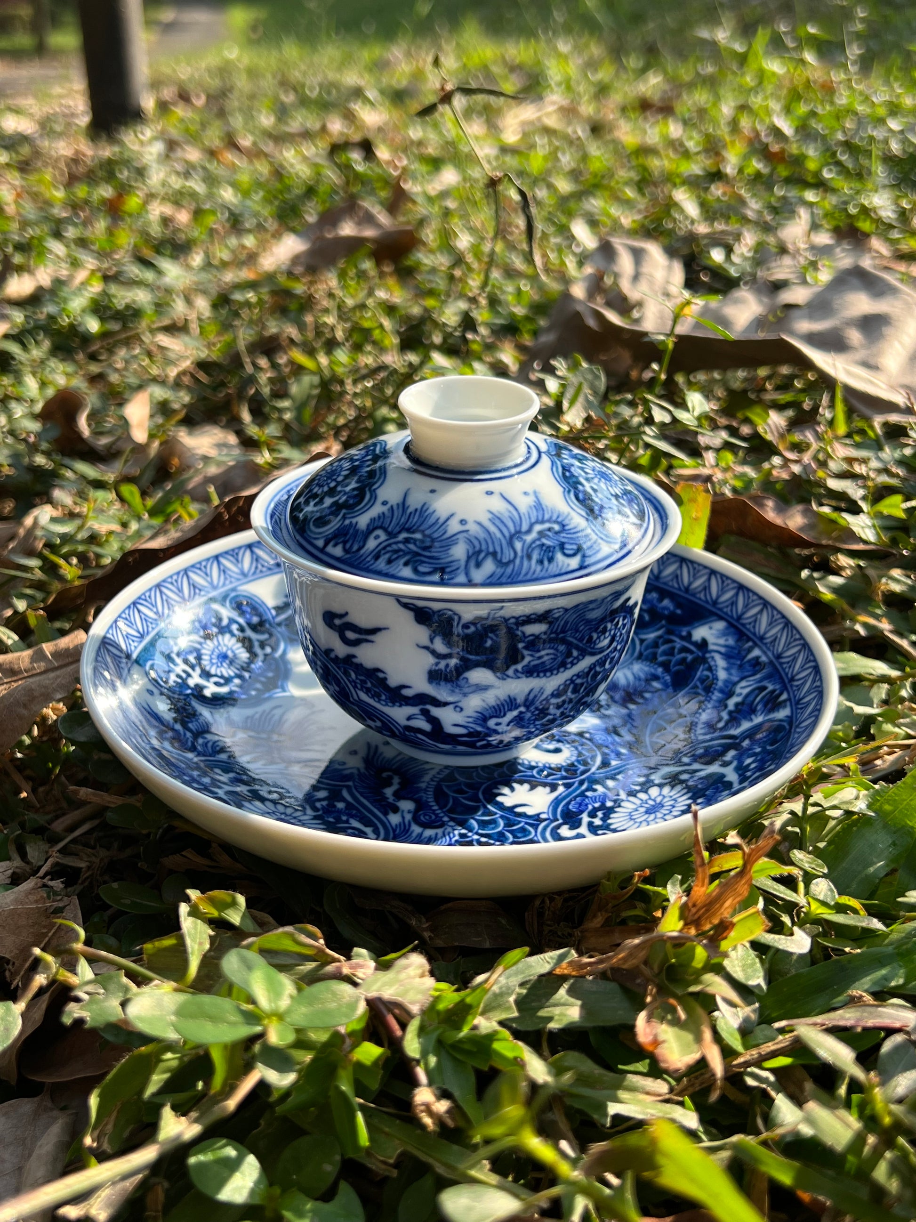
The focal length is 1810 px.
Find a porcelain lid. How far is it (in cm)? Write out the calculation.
Location: (470, 497)
Edge pixels: (294, 494), (661, 505)
Size in pixels = √((661 - 294)² + (505 - 494)²) = 367 px
Real size ≈ 7.8 cm
Distance from the camera = focal length × real size / size in pixels = 1810 × 7.8 / 367 = 38.5 cm
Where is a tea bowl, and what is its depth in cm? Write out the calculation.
Location: (464, 571)
Edge pixels: (288, 578), (673, 541)
Size in pixels = √((673 - 288)² + (578 - 541)²) = 387 px
Real size ≈ 8.3 cm
Distance from the camera = focal length × real size / size in pixels = 1810 × 8.3 / 387 = 38.8 cm
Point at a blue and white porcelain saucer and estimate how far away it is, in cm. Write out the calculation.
Location: (430, 819)
Edge pixels: (94, 715), (821, 740)
Size in pixels = √((821 - 94)² + (740 - 715)²) = 727 px
Real size ≈ 16.7 cm
Distance from the camera = focal length × real size / size in pixels = 1810 × 16.7 / 727 = 41.6 cm
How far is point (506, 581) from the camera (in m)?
0.375
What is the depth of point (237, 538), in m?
0.470
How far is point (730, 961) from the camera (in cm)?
35.2
